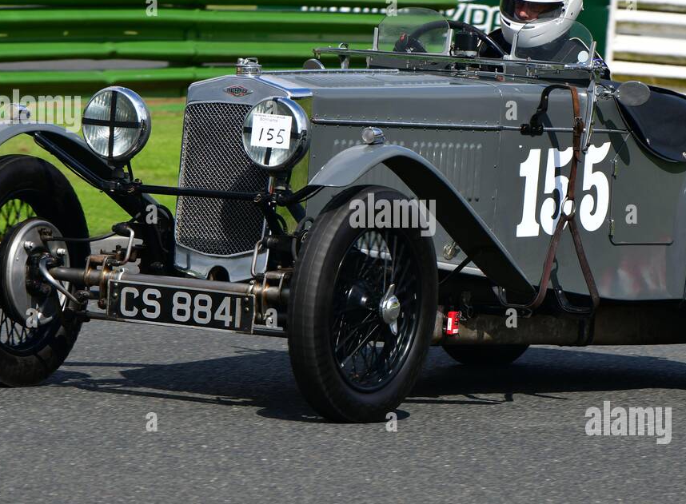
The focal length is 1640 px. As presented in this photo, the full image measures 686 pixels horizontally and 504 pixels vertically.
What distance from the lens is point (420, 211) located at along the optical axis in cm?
592

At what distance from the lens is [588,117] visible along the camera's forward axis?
6.59 m

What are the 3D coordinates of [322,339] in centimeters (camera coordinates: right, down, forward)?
(-7, 30, 559)

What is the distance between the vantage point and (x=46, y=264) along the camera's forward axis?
20.5 feet

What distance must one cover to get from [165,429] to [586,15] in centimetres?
1192

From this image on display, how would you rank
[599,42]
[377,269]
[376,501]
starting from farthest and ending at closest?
[599,42] → [377,269] → [376,501]

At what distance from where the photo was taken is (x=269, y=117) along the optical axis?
5.92 metres

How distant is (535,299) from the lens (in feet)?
21.0

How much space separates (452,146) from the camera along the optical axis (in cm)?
634

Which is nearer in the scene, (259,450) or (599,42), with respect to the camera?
(259,450)

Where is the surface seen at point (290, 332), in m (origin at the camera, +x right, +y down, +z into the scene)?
(-0.18, 0.28, 5.59)

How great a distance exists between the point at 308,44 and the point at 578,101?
838cm

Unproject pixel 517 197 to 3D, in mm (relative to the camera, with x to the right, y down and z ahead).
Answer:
(691, -215, 6455)

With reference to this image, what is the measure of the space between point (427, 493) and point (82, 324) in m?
2.76

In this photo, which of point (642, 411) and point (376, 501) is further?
point (642, 411)

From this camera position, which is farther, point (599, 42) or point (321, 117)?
point (599, 42)

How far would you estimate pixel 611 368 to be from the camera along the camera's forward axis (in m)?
7.65

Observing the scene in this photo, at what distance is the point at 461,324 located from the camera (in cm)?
635

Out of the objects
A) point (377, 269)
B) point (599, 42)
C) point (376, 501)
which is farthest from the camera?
point (599, 42)

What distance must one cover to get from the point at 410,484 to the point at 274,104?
1.55 metres

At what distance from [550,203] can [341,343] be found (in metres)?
1.23

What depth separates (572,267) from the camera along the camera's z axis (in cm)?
665

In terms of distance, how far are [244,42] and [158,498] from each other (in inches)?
391
